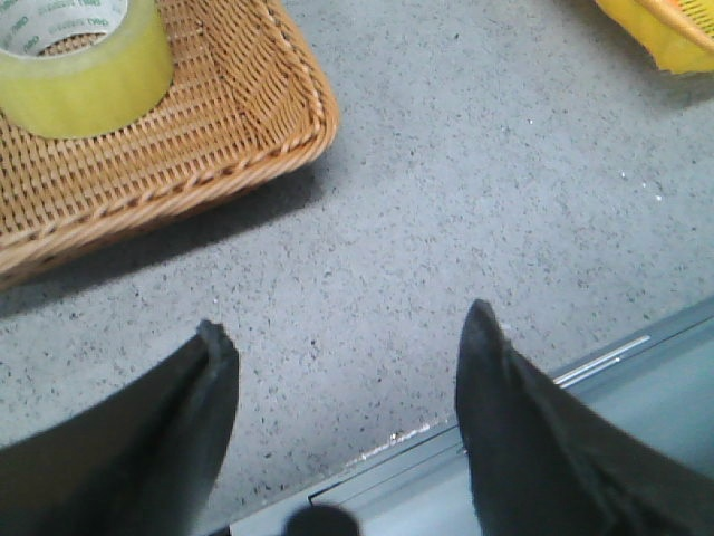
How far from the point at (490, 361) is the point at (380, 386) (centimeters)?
18.8 cm
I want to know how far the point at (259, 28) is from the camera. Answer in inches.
13.0 in
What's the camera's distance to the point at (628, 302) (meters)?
0.309 m
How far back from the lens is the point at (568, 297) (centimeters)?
30.9 cm
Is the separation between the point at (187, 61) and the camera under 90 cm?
yes
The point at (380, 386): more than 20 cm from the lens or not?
yes
